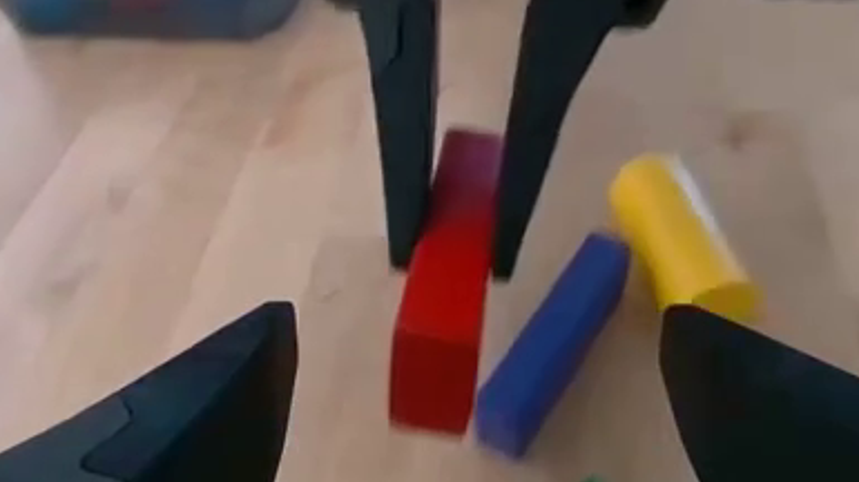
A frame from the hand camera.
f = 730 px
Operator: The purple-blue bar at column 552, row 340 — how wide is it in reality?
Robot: 2.1 centimetres or so.
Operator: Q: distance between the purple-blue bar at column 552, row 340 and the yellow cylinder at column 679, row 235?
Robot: My estimate is 5.5 centimetres.
